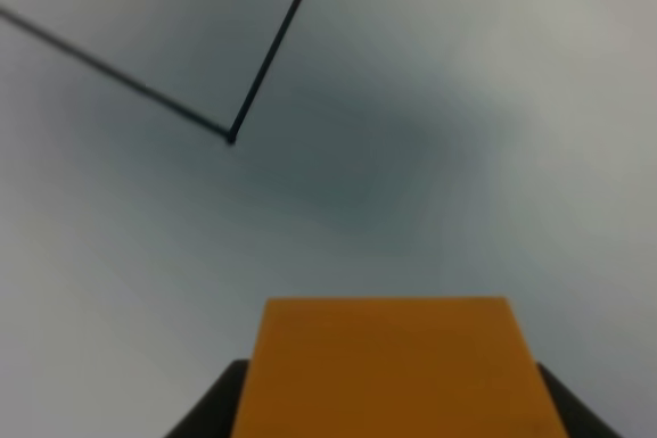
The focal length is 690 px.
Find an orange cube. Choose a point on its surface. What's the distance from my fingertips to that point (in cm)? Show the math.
Where the fingertips would meet: pixel (389, 386), depth ≈ 12.4 cm
Orange cube: pixel (399, 397), depth ≈ 9.5 cm
Forward = object depth - fingertip depth = 9.5 - 12.4 = -2.9 cm
Right of the fingertips ≈ 0.1 cm
Down from the fingertips ≈ -0.5 cm
Straight-line distance = √(forward² + right² + down²) = √((-2.9)² + 0.1² + (-0.5)²) = 2.9 cm
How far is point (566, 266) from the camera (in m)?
0.225
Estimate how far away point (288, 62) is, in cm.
21.0
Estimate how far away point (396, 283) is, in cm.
23.1
